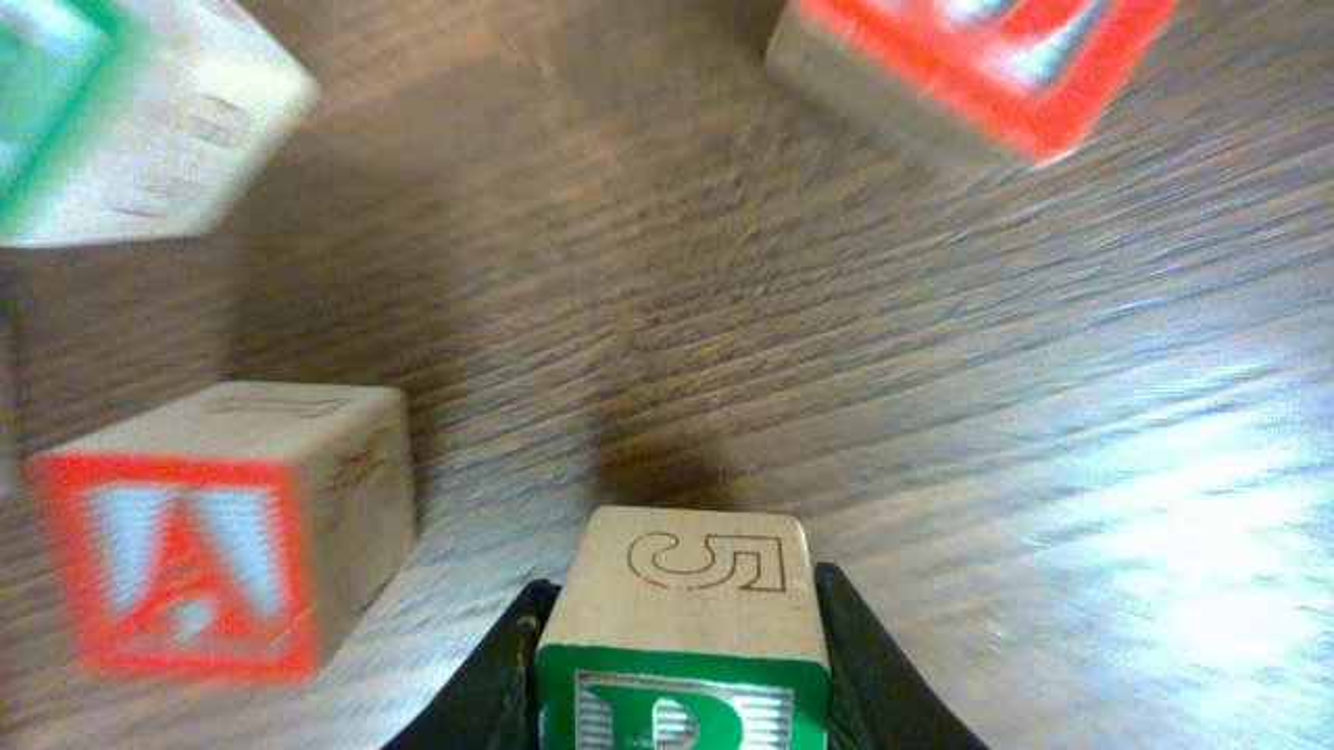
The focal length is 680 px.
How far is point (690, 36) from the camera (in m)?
0.09
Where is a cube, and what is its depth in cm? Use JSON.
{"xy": [980, 80], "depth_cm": 6.3}
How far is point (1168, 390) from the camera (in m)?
0.10
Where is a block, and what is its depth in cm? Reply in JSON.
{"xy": [682, 659], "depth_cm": 7.2}
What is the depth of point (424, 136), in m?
0.10
